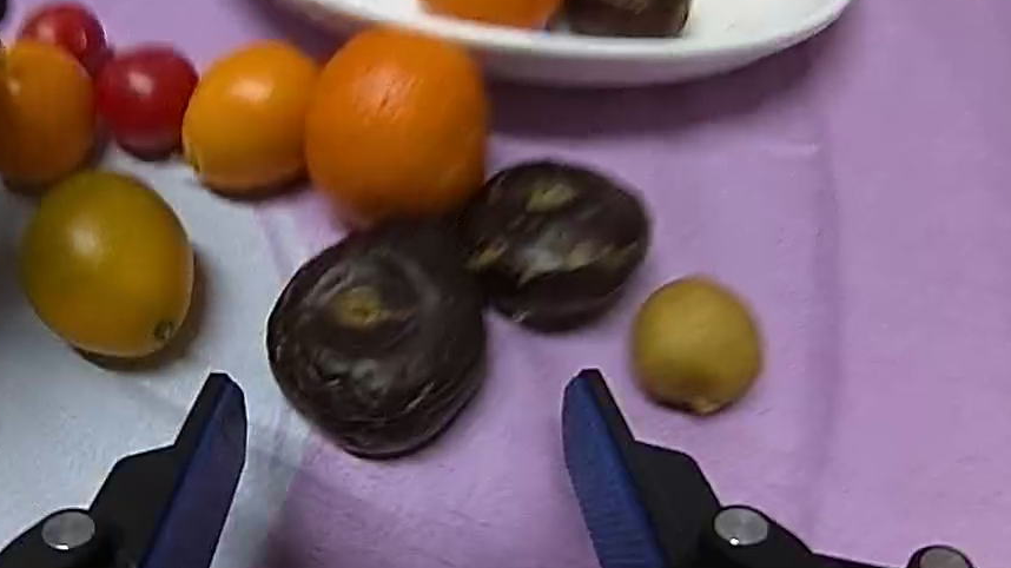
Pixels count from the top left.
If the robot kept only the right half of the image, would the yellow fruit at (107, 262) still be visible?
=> No
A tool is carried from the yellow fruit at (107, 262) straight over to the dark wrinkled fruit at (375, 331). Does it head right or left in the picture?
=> Right
